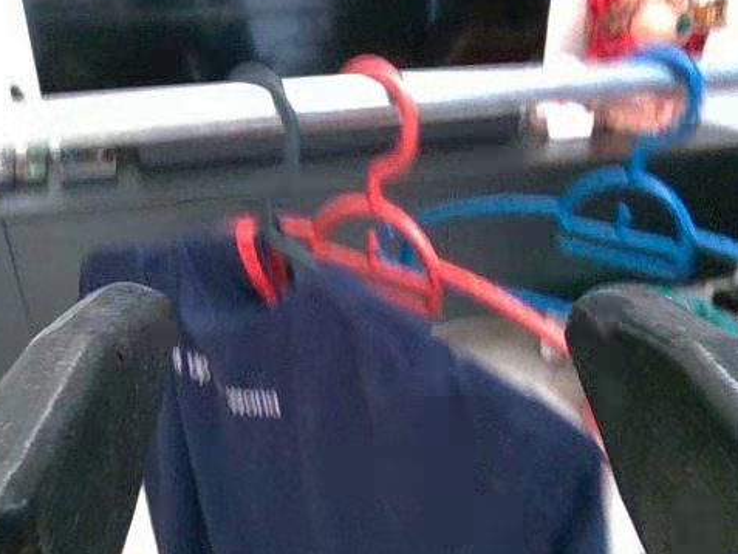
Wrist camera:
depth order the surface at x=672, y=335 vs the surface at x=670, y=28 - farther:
the surface at x=670, y=28
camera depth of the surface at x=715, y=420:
3 inches
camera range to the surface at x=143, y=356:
3 inches
